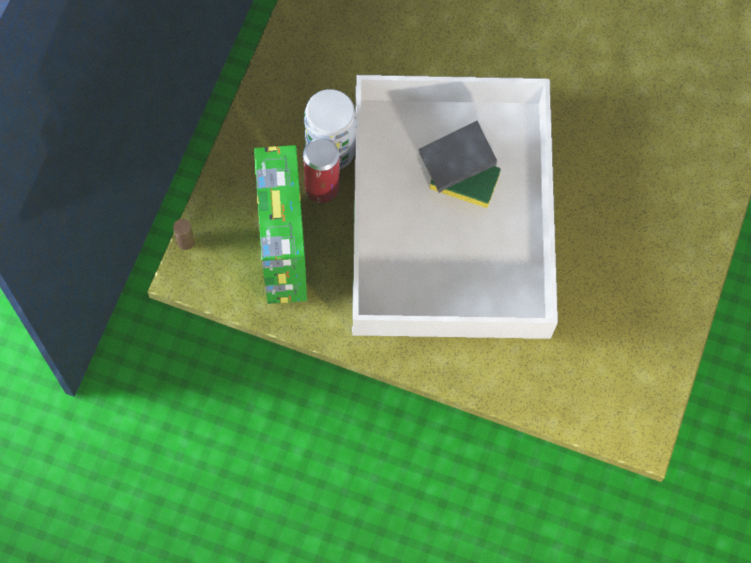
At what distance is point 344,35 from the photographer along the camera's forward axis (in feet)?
8.167

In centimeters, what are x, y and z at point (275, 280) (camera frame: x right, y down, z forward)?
(-14.6, -0.2, 223.3)

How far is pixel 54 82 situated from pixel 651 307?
1.005m

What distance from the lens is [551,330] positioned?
2.288 metres

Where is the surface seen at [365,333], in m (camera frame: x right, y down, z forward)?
(-0.015, 0.078, 2.309)

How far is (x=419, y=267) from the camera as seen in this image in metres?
2.353

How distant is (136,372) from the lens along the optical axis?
3.244 meters

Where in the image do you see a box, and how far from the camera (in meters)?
(281, 224), 2.165 meters

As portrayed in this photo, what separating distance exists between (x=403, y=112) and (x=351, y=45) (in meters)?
0.146

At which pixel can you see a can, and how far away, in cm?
[321, 170], 226.6 cm

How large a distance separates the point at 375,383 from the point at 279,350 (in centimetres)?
21.6

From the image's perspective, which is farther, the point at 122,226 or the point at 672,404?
the point at 122,226

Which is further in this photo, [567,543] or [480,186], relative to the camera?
[567,543]

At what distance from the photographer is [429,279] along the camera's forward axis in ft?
7.702

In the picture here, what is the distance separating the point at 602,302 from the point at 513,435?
92.3cm

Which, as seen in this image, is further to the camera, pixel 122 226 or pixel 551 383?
pixel 122 226

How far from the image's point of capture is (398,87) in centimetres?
240.5

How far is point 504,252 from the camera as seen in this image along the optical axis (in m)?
2.365

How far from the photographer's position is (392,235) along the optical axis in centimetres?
237.1
